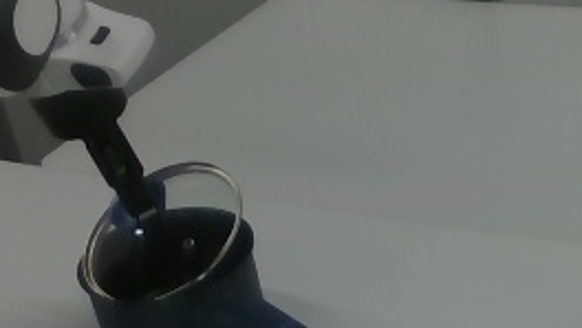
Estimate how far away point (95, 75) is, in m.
1.086
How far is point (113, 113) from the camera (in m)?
1.155
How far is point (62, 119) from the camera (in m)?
1.138
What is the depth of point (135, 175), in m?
1.161
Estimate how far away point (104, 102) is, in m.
1.144
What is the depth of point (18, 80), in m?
0.999
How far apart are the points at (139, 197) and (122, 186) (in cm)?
3.5
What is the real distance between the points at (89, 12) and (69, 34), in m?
0.035
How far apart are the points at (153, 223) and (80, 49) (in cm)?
20.3
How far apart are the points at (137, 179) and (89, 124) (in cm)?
6.2
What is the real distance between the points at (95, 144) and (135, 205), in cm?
6.7
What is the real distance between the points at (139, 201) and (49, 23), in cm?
21.5
